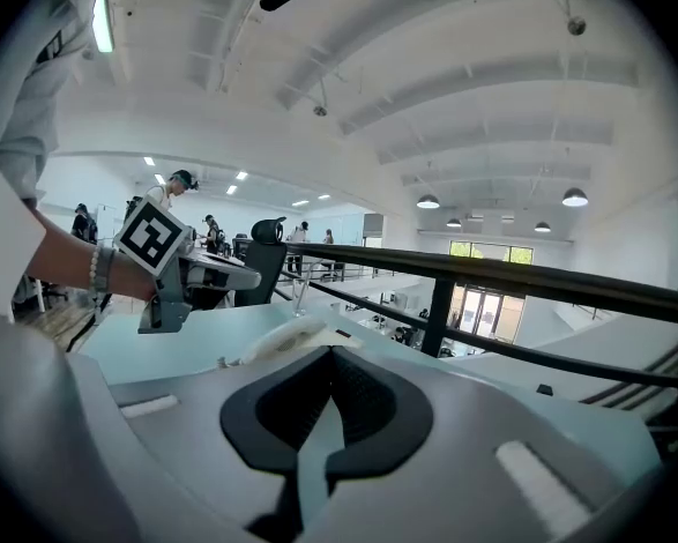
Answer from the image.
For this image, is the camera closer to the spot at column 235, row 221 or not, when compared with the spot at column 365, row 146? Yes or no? No
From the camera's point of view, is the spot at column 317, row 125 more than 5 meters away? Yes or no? No
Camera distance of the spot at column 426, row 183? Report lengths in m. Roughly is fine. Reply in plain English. 4.8 meters from the camera.
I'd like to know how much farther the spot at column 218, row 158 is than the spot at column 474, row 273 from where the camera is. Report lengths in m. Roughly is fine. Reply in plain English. Just about 1.8 meters.
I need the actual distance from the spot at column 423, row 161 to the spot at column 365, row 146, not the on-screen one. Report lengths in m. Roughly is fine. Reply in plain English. Somewhere around 1.6 meters.
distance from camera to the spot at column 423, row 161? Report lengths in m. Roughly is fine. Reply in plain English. Depth: 4.0 meters.
